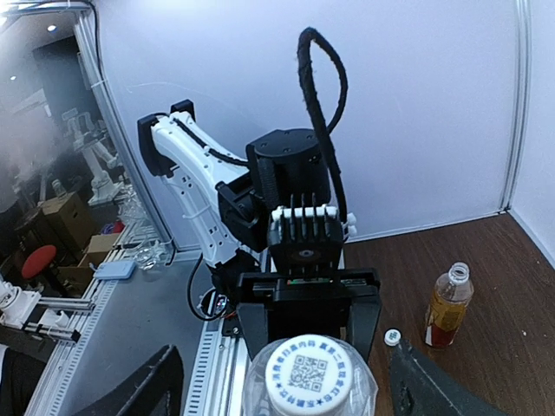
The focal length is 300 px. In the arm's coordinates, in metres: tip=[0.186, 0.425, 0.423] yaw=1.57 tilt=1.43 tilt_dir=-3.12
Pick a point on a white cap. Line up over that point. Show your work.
White cap: at (309, 370)
Where the gripper would land: (286, 363)
Error right in the image ≈ 0.008 m
Error up in the image ≈ -0.006 m
Image right, in the arm's axes = (cos(yaw), sin(yaw)) = (cos(1.57), sin(1.57)) = (0.001, 1.000)
Image up, in the arm's axes = (-sin(yaw), cos(yaw)) = (-1.000, 0.001)
Move = error right × image right + error up × image up = 0.008 × (0.001, 1.000) + (-0.006) × (-1.000, 0.001) = (0.006, 0.008) m
Target = tip + move = (0.186, 0.425) + (0.006, 0.008) = (0.192, 0.433) m
Length of the move = √(0.006² + 0.008²) = 0.010 m
Lined up before moving (within 0.02 m)? 0.010 < 0.02, so yes
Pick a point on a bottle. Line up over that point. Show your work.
Bottle: at (453, 289)
Where the gripper would land: (286, 363)
Error right in the image ≈ 0.210 m
Error up in the image ≈ 0.202 m
Image right, in the arm's axes = (cos(yaw), sin(yaw)) = (cos(1.57), sin(1.57)) = (0.001, 1.000)
Image up, in the arm's axes = (-sin(yaw), cos(yaw)) = (-1.000, 0.001)
Move = error right × image right + error up × image up = 0.210 × (0.001, 1.000) + 0.202 × (-1.000, 0.001) = (-0.202, 0.210) m
Target = tip + move = (0.186, 0.425) + (-0.202, 0.210) = (-0.016, 0.635) m
Length of the move = √((-0.202)² + 0.210²) = 0.291 m
Lined up before moving (within 0.02 m)? 0.291 ≥ 0.02, so no
